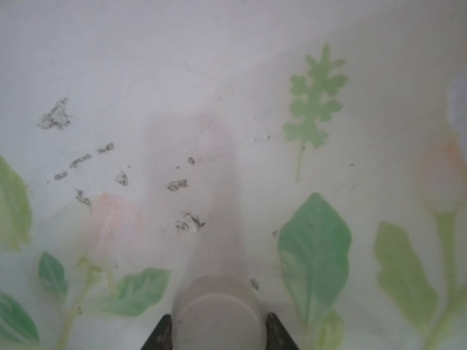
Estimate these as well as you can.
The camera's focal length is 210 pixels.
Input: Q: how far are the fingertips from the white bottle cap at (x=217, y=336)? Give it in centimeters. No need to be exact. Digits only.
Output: 1
